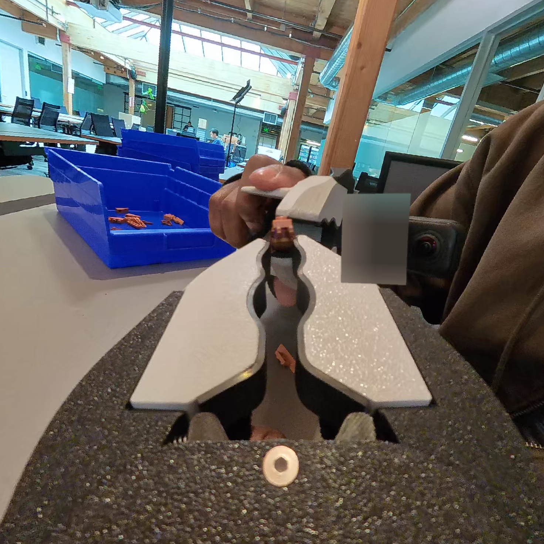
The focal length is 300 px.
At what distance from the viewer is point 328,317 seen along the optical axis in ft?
0.277

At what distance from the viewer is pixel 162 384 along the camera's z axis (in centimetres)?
6.9

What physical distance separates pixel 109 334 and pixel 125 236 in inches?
5.12

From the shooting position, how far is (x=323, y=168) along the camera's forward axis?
72.42 inches

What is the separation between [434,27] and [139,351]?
4.811 m

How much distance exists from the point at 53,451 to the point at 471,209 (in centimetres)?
43.7

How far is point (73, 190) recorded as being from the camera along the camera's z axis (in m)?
0.409

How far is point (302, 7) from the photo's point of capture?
4.737 metres

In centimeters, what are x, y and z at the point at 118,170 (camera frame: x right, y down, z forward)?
(-28.8, -19.2, 57.0)

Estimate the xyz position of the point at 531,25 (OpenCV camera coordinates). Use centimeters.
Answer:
(221.3, -210.1, 237.8)

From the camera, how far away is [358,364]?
2.79 inches

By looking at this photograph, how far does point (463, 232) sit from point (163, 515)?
237 mm

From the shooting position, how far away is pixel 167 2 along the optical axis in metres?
1.333

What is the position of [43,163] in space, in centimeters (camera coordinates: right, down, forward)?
(-351.7, -169.3, 470.9)

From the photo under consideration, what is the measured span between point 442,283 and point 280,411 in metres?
0.306

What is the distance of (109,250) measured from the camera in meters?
0.345

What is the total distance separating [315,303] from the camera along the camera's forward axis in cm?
8.9
